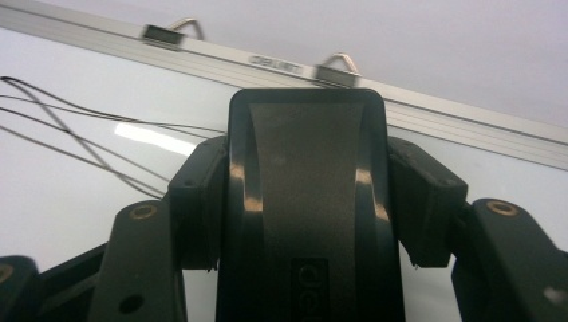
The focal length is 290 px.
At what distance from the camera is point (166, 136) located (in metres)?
0.12

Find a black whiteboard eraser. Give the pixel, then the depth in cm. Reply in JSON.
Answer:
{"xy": [307, 195], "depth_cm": 8.0}

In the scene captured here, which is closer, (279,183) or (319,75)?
(279,183)

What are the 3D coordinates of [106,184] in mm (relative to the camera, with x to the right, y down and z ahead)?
(-71, 9, 116)

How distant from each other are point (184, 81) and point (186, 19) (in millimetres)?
43

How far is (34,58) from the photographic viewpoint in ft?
0.43

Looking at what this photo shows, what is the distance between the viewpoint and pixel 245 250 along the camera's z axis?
0.08 metres

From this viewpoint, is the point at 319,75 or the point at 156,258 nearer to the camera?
the point at 156,258

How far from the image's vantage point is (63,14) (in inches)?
5.30

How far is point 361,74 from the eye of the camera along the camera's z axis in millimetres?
137

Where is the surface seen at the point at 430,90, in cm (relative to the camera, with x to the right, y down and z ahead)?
(6.8, -3.3, 13.5)

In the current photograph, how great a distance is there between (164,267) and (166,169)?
7.2cm

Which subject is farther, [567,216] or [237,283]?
[567,216]

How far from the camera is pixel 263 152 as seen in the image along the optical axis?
84 mm

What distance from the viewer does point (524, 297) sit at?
45 mm

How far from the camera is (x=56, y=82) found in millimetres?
128

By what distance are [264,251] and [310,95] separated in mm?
47

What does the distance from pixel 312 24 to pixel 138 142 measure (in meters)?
0.10
